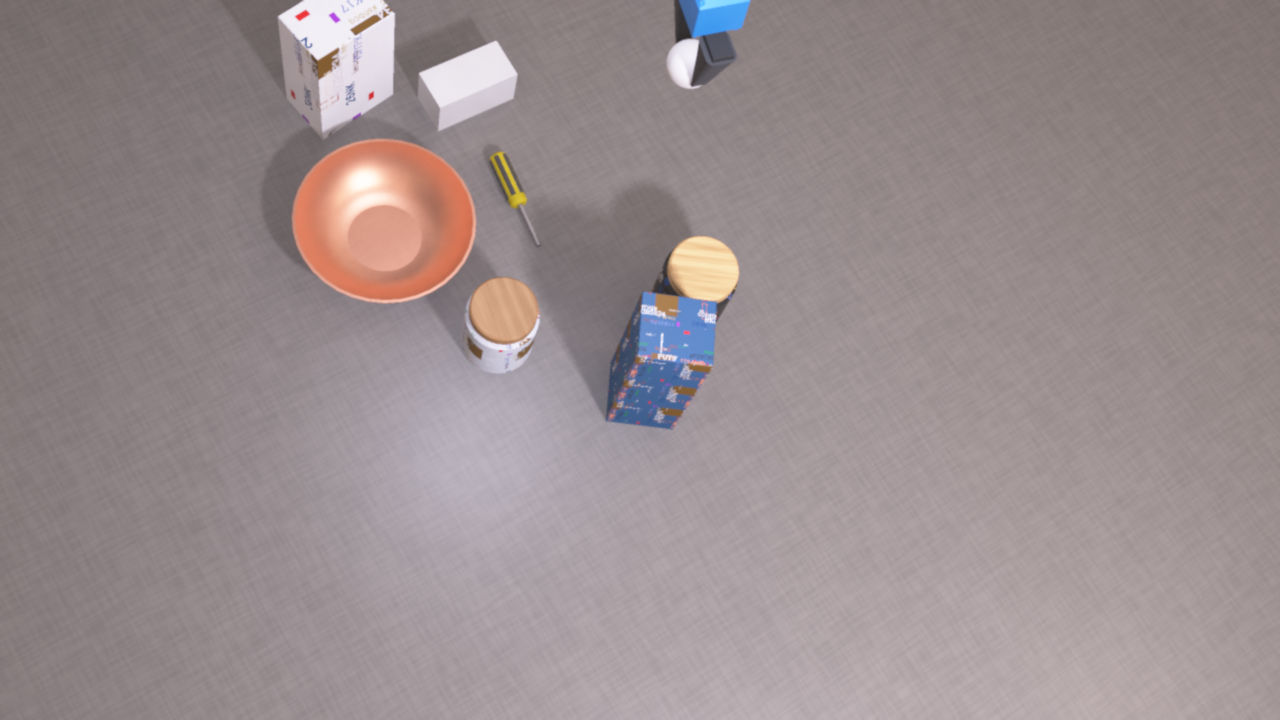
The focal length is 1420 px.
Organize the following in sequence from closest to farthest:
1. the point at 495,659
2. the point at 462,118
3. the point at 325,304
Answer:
the point at 495,659, the point at 325,304, the point at 462,118

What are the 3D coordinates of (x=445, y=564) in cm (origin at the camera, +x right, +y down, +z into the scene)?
(-19.3, 20.3, 140.8)

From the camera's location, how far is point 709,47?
45.69 inches

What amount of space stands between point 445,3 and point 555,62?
0.472 ft

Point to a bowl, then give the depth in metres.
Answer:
[384, 220], 1.520 metres

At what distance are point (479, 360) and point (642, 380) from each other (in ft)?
0.63

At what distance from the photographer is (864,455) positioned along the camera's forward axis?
1.53 meters

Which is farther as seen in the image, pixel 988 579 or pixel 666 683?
pixel 988 579

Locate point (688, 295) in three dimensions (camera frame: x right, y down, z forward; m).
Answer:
(0.049, -0.065, 1.424)

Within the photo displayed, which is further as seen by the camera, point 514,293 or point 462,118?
point 462,118

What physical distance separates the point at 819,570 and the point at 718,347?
26.3 cm

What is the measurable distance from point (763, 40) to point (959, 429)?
51.8 centimetres

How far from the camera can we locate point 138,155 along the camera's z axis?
4.925 feet

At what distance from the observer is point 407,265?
150.7 centimetres

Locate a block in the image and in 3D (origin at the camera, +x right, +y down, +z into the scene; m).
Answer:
(467, 85), at (-0.188, -0.298, 1.540)

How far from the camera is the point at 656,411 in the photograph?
56.98 inches

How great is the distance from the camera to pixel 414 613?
1.39 metres

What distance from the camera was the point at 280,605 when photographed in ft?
4.49

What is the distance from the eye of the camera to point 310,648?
4.456 ft
